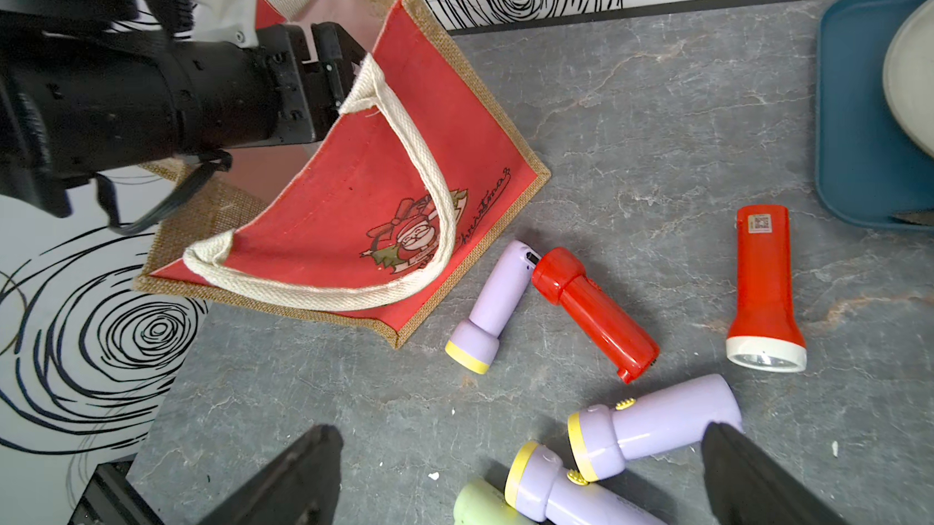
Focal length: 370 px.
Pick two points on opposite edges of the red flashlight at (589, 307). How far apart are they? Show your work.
True size ≈ 12.0 cm
Edges: (542, 258), (646, 368)
Apparent size = √((646 − 542)² + (368 − 258)²) = 151 px
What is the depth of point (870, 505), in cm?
23.9
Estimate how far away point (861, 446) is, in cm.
25.0
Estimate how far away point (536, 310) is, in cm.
37.2
